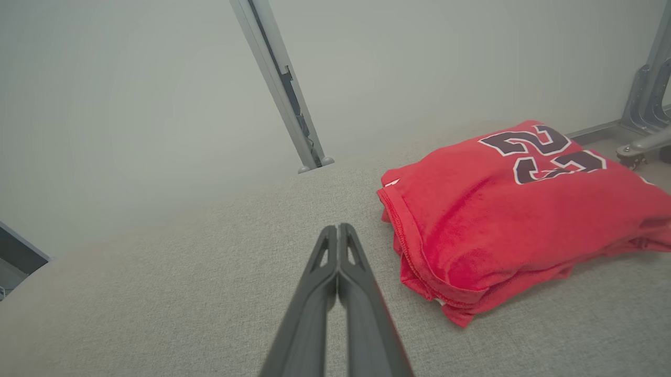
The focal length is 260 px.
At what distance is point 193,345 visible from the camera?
0.25 m

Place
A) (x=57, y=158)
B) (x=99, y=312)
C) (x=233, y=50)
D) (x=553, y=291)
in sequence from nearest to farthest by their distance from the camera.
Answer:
(x=553, y=291), (x=99, y=312), (x=233, y=50), (x=57, y=158)

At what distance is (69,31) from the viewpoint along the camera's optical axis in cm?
54.1

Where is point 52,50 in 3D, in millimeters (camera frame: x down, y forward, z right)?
(-364, 555, -647)

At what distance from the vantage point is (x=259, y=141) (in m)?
0.72

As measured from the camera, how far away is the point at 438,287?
0.18 metres

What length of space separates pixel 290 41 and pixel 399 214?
1.851 feet

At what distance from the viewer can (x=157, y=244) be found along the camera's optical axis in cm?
42.4

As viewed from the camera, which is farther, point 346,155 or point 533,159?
point 346,155

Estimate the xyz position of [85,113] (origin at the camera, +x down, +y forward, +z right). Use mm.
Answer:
(-242, 638, -634)

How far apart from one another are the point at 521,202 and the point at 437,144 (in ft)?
0.74

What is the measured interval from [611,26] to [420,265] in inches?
35.14

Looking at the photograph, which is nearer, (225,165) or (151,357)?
(151,357)

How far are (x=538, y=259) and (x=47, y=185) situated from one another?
114.0 cm

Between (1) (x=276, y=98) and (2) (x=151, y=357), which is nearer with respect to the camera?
(2) (x=151, y=357)

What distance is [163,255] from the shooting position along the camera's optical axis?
387mm

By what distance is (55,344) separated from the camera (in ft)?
1.05

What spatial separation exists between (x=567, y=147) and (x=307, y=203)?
30.4cm

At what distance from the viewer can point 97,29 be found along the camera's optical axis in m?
0.55

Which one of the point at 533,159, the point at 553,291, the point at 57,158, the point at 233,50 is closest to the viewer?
the point at 553,291

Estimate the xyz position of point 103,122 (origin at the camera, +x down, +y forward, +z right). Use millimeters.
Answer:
(-223, 655, -599)

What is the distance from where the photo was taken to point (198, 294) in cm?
30.0

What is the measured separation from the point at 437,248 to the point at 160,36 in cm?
72.9
